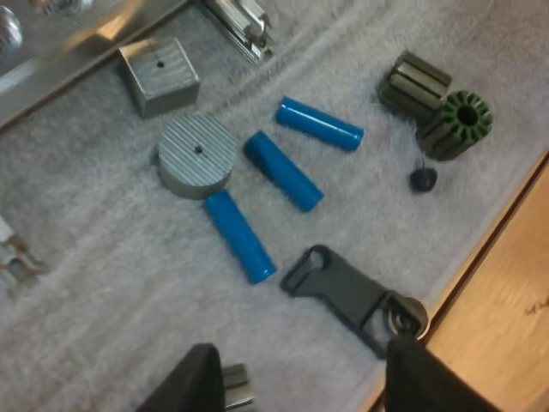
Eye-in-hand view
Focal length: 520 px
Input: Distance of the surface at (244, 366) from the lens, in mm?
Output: 330
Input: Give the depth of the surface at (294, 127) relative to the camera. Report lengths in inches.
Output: 15.0
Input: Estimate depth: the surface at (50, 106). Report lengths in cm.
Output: 34.5
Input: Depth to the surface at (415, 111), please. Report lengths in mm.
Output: 391
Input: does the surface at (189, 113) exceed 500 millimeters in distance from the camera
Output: nope
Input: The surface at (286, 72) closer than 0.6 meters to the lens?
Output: yep
